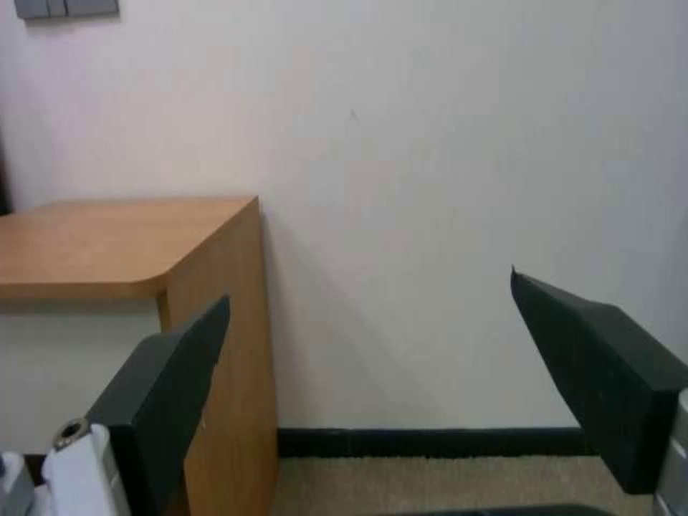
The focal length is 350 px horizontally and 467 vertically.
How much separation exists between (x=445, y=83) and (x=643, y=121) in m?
0.348

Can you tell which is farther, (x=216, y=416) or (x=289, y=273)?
(x=289, y=273)

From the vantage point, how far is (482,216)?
2.088ft

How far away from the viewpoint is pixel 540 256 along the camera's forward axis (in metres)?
0.649

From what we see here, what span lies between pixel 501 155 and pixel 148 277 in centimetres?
56.5

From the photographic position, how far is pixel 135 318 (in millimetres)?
344

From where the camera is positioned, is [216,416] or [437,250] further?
[437,250]

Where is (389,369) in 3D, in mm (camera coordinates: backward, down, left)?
(-712, 169, -93)

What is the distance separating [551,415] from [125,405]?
83.9 centimetres

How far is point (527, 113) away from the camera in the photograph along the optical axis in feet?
1.956

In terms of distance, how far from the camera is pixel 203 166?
63.4cm

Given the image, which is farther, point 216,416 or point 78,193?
point 78,193

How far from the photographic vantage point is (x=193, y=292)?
382mm

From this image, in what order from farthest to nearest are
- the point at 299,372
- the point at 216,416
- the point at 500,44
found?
the point at 299,372
the point at 500,44
the point at 216,416

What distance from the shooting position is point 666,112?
0.587 meters

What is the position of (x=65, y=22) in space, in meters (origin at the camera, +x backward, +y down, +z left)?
(-0.589, -0.304, 0.476)

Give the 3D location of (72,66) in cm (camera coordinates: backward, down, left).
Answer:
(-60.5, -25.5, 47.6)

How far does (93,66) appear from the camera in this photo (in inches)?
23.78

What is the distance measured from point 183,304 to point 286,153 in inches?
12.74

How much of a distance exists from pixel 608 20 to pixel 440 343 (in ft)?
1.644

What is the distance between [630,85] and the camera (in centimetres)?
58.0

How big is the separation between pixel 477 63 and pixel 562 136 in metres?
0.181

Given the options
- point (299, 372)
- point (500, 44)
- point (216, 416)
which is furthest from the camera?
point (299, 372)
